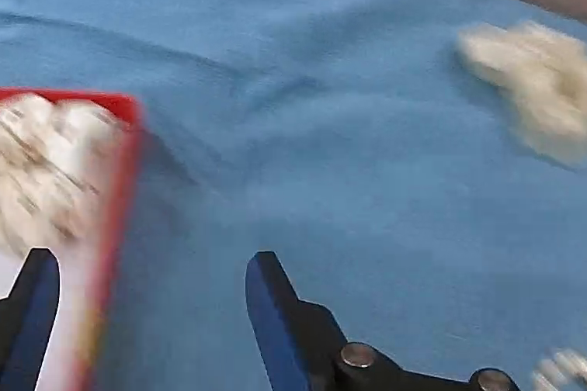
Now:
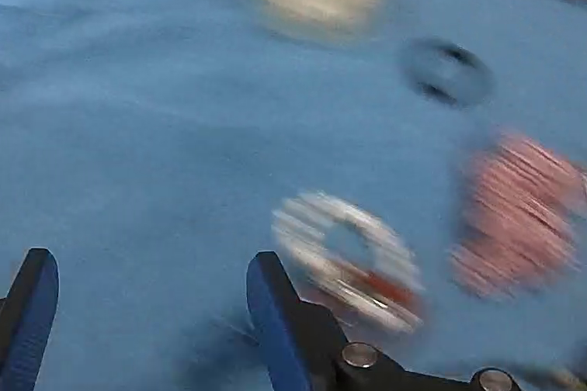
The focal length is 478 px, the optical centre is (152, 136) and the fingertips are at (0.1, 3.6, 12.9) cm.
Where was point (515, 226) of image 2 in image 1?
out of view
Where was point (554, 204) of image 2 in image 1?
out of view
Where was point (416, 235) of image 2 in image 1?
out of view
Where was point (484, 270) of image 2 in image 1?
out of view
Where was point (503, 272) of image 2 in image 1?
out of view
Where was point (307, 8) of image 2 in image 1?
[549, 115]
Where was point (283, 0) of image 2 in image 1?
[528, 103]
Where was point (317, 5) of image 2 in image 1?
[558, 113]
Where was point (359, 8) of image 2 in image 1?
out of view
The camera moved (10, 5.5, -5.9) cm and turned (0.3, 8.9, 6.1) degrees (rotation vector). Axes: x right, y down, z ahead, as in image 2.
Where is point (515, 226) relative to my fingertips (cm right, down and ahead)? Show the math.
Same point in image 1: out of view, so can't triangulate
Estimated depth ≈ 19.1 cm
Right of the camera ≈ 18.7 cm
Down from the camera ≈ 4.7 cm
Offset = (right, down, depth) - fingertips = (18.7, 4.7, 19.1) - (0.1, 3.6, 12.9) = (18.6, 1.1, 6.2) cm
Between the fingers? no
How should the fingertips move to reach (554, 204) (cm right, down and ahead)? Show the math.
Same point in image 1: out of view, so can't triangulate
Estimated depth ≈ 19.2 cm
Right of the camera ≈ 22.2 cm
Down from the camera ≈ 3.7 cm
Offset = (right, down, depth) - fingertips = (22.2, 3.7, 19.2) - (0.1, 3.6, 12.9) = (22.1, 0.1, 6.3) cm
Between the fingers? no
